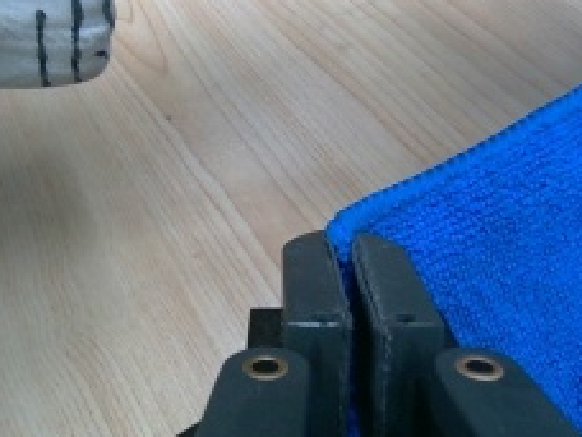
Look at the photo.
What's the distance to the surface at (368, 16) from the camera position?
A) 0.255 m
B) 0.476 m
A
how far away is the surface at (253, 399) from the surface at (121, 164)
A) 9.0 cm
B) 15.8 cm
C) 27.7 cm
B
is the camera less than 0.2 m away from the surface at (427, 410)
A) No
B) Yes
B
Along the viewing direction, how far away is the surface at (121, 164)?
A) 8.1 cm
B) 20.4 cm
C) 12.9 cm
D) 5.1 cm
B
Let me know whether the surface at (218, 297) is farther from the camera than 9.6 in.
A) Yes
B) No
B
